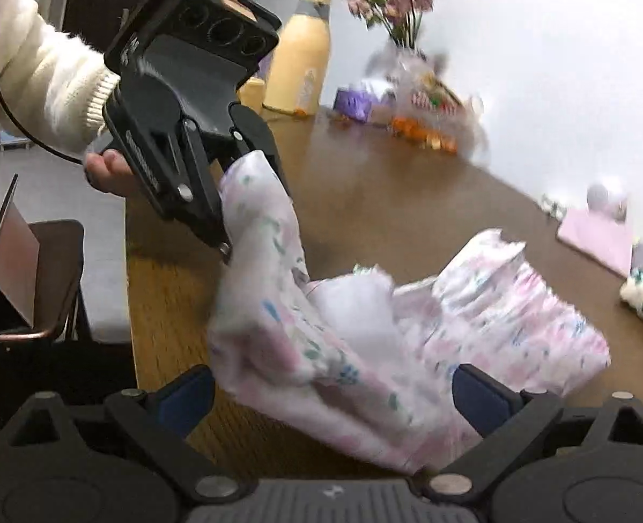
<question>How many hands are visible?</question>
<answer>one</answer>
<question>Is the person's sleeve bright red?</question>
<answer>No, the sleeve is white or cream.</answer>
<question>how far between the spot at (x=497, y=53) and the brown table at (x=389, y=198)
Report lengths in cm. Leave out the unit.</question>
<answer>66.0</answer>
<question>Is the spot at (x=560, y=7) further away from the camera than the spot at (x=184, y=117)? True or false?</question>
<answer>True.</answer>
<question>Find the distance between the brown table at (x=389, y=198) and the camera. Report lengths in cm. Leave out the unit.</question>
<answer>53.7</answer>
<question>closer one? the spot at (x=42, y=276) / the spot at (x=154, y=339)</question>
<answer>spot at (x=154, y=339)</answer>
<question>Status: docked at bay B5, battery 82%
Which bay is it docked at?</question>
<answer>B5</answer>
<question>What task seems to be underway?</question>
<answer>handling or folding a cloth</answer>
